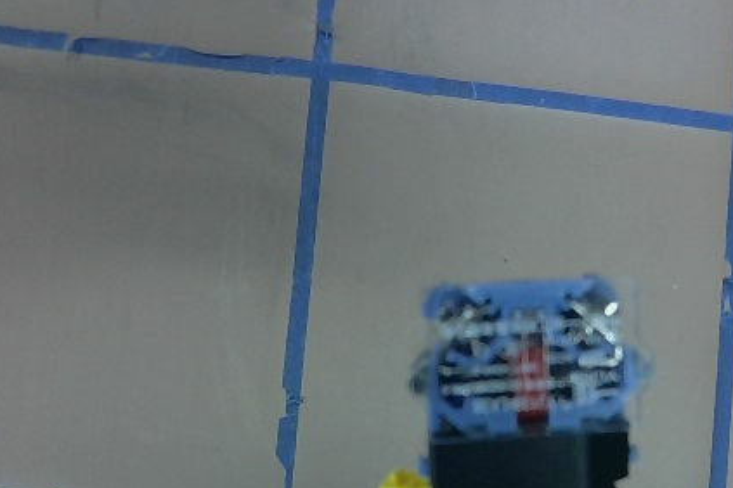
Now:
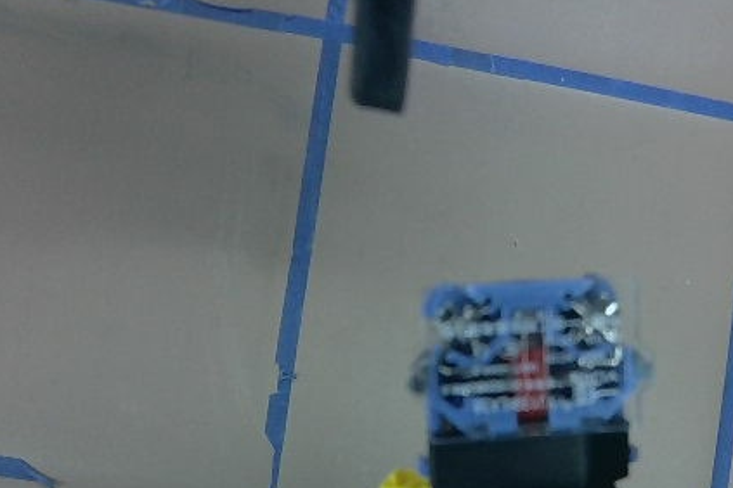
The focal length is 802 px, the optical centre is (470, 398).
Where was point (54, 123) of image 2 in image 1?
[62, 174]
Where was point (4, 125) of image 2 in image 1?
[16, 179]
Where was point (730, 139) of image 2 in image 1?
[708, 146]
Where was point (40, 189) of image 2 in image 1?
[53, 237]
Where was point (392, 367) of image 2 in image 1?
[394, 386]
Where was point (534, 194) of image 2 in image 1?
[521, 212]
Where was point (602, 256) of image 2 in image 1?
[590, 267]
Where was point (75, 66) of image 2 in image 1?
[79, 119]
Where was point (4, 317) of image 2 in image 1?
[25, 360]
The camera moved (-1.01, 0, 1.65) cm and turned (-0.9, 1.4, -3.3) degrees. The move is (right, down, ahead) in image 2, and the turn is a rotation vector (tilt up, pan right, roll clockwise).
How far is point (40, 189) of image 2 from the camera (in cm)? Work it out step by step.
In image 1: (53, 237)
Lens distortion: small
With the camera's turn undone = (53, 237) rotated by (0.9, -1.4, 3.3) degrees = (37, 197)
Disparity in y = 197 - 189 = 8 px, too small to triangulate
Estimated depth ≈ 39.4 cm
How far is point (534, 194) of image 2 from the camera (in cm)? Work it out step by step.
In image 1: (521, 212)
Lens distortion: small
With the camera's turn undone = (521, 212) rotated by (0.9, -1.4, 3.3) degrees = (513, 202)
Disparity in x = 513 - 534 = -21 px
Pixels from centre = 513 - 470 = 43 px
Depth = (focal length · move right - pixels from centre · move ahead) / disparity = (802 · (-1.01) - 43 · 1.65) / (-21) = (-810.02 - 70.95) / (-21) = -880.97 / (-21) = 42.0 cm
